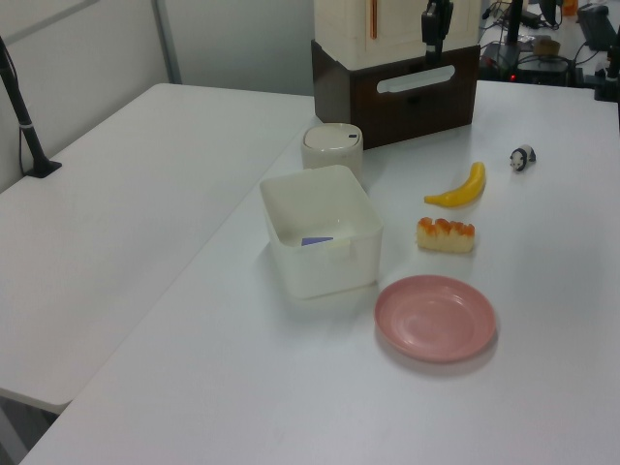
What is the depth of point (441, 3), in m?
1.050
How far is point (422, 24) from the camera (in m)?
1.048
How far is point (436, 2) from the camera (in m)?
1.042
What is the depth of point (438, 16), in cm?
105.8
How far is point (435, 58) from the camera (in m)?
1.108
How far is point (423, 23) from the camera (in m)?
1.045
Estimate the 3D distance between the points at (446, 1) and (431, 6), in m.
0.047
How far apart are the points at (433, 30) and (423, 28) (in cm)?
1.8
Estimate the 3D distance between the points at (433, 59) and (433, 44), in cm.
3.7
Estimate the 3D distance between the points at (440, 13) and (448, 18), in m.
0.043
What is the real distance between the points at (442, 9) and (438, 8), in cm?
2.3
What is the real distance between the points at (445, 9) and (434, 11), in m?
0.028
